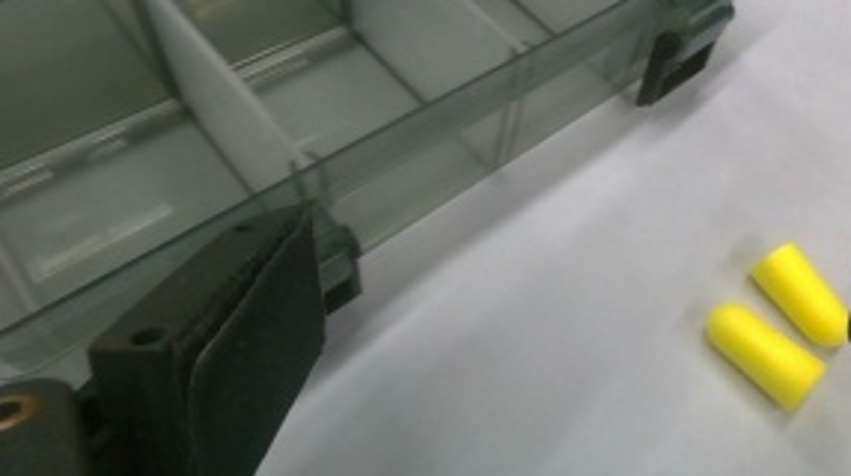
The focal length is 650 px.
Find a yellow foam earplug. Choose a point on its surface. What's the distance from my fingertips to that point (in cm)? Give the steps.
Where the fingertips would meet: pixel (576, 239), depth ≈ 11.4 cm
Yellow foam earplug: pixel (778, 364), depth ≈ 13.4 cm
Forward = object depth - fingertip depth = 13.4 - 11.4 = 2.0 cm
Right of the fingertips ≈ 4.4 cm
Down from the fingertips ≈ 2.7 cm
Straight-line distance = √(forward² + right² + down²) = √(2.0² + 4.4² + 2.7²) = 5.5 cm
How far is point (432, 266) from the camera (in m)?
0.146
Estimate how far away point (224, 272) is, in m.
0.070
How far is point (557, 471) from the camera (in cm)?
12.6
